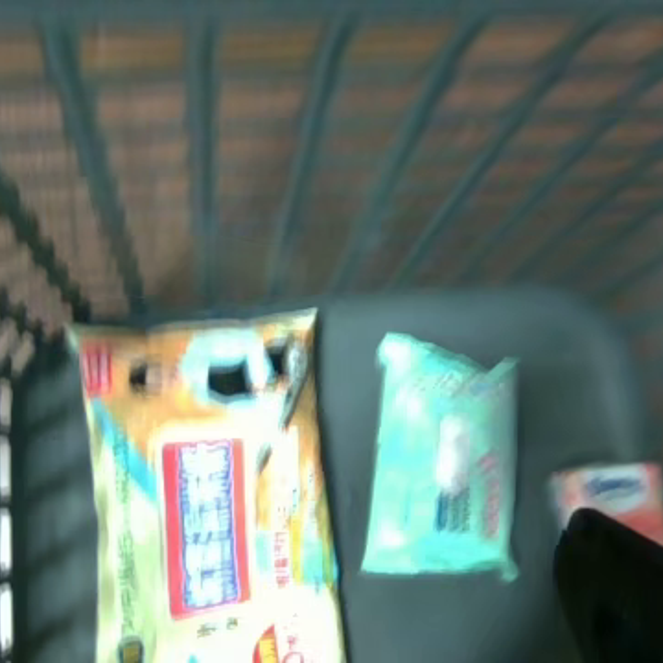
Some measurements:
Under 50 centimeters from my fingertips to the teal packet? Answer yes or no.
yes
